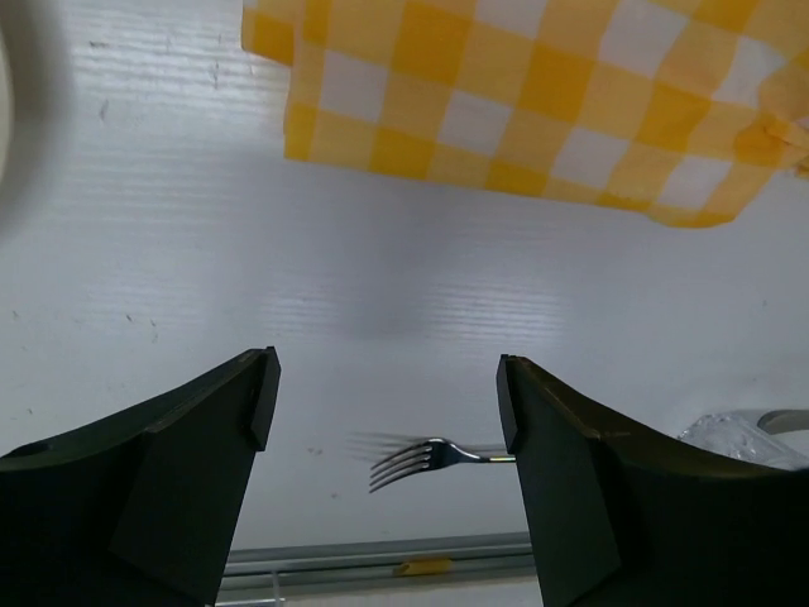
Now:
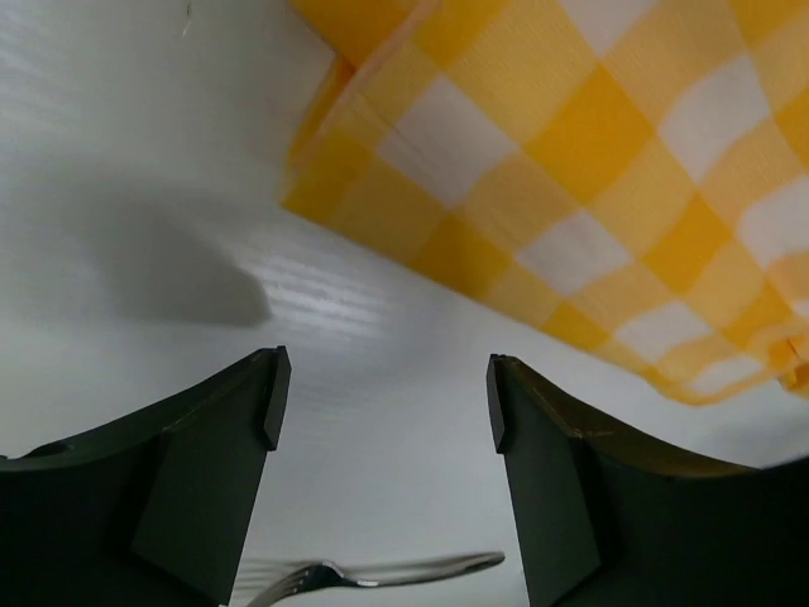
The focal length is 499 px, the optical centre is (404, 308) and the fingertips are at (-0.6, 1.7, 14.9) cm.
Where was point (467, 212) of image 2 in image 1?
[386, 125]
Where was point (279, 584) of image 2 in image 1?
[405, 455]
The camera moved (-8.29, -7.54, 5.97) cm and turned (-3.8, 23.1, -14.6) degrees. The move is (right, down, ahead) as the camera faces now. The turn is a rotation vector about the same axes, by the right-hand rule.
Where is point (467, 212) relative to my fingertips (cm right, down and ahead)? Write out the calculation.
Match in image 1: (386, 125)
Lens distortion: small
Corrected for the turn = (386, 125) rotated by (3.8, -23.1, 14.6) degrees = (228, 43)
Parallax in x = 228 - 467 = -239 px
Pixels from centre = 228 - 404 = -176 px
Depth = (focal length × move right - pixels from centre × move ahead) / parallax = (499 × (-8.29) - (-176) × 5.97) / (-239) = (-4136.71 - (-1050.72)) / (-239) = -3085.99 / (-239) = 12.9 cm
Right of the camera = (x - centre x) × depth / focal length = (467 - 404) × 12.9 / 499 = 1.6 cm
Down from the camera = (y - centre y) × depth / focal length = (212 - 308) × 12.9 / 499 = -2.5 cm
Offset = (right, down, depth) - fingertips = (1.6, -2.5, 12.9) - (-0.6, 1.7, 14.9) = (2.2, -4.2, -2.0) cm
Between the fingers? no
